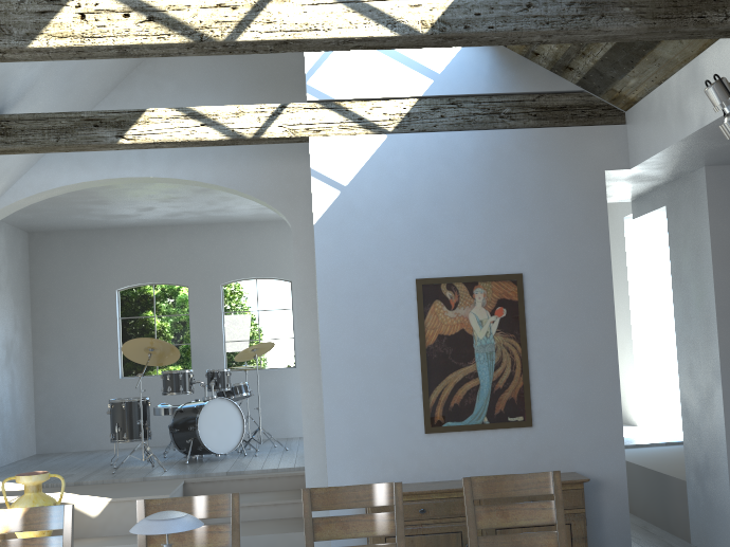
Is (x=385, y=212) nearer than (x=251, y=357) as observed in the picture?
Yes

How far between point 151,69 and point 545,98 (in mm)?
3223

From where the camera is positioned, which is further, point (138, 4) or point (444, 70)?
point (444, 70)

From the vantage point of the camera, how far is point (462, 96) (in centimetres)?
656

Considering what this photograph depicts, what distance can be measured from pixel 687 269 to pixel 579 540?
2.25m

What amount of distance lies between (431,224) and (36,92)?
2892 mm

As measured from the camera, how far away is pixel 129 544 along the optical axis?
762cm

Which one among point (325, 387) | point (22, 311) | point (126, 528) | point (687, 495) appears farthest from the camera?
point (22, 311)

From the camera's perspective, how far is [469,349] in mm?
6346

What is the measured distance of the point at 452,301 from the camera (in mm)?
6368

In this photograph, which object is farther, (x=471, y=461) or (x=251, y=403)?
(x=251, y=403)

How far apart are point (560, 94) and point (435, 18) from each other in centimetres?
230

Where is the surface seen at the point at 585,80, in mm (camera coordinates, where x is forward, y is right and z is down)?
(6403, 1505, -1312)

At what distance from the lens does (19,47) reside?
4387mm

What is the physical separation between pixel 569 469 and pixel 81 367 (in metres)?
8.06

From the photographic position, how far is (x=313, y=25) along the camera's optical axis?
14.7ft

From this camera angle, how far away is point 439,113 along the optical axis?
6.49 m

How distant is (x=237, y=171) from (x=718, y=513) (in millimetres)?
4482

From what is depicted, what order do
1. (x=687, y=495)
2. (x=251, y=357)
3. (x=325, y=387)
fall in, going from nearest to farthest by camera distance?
(x=325, y=387)
(x=687, y=495)
(x=251, y=357)

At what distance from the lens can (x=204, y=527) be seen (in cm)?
425

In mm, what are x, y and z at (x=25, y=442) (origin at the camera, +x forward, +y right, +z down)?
(11987, -4317, 2158)

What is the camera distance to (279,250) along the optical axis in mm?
12788

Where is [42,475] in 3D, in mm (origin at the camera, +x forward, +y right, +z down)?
(7742, -2652, 1666)
